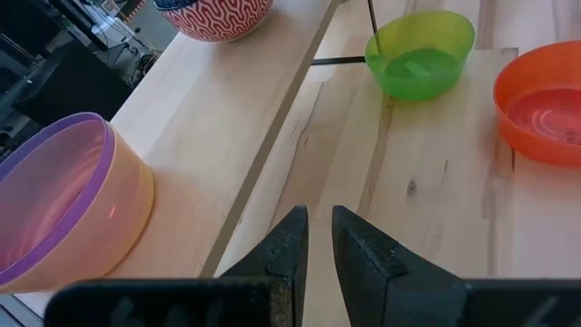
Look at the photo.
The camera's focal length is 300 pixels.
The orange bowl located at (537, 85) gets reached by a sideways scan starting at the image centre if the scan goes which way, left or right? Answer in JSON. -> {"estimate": "right"}
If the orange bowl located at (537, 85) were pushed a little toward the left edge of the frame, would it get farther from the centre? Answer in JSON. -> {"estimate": "no"}
